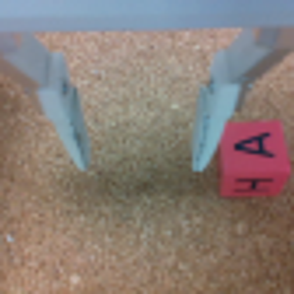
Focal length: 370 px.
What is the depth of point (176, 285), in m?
0.209
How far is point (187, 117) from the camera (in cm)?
26.4
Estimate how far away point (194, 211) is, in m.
0.229
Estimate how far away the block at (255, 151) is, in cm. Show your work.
Physical span ≈ 4.2 cm
Edge pixels: (255, 124), (255, 194)
Span in pixels = 194 − 124 = 70 px
Distance = focal length × physical span / span in pixels = 370 × 4.2 / 70 = 22.2 cm
